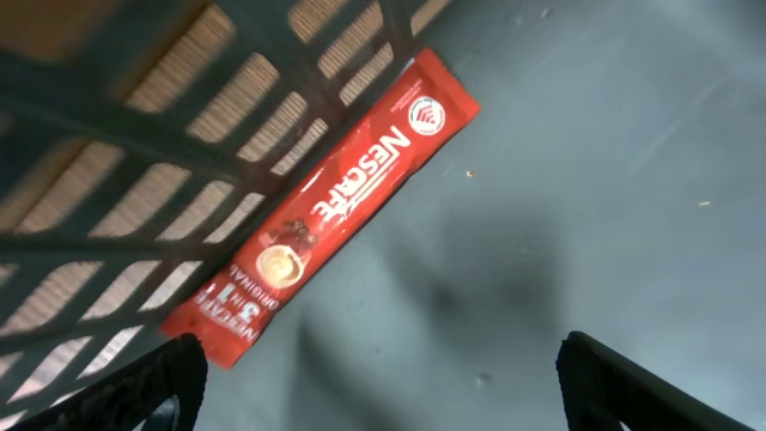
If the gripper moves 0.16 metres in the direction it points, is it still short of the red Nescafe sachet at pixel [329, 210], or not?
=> nope
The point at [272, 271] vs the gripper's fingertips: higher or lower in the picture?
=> higher
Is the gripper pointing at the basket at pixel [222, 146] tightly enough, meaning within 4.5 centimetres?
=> nope
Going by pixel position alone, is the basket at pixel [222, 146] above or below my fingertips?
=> above
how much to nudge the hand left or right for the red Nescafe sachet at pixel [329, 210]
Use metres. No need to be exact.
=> left: 0.02 metres
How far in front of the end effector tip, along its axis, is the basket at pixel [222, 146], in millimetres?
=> 37 millimetres
